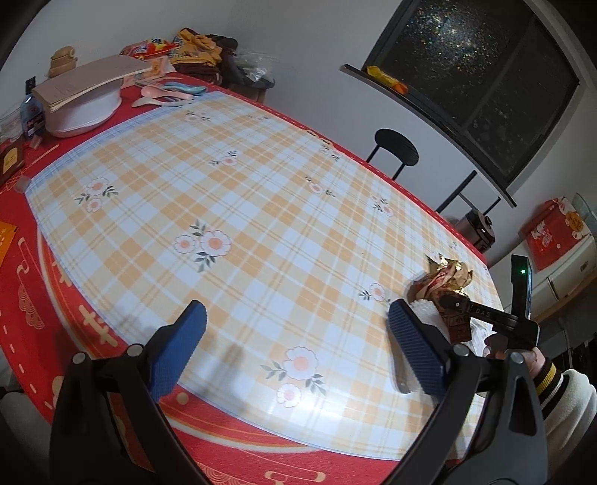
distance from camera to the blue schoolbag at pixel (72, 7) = Not found.
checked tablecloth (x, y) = (242, 208)
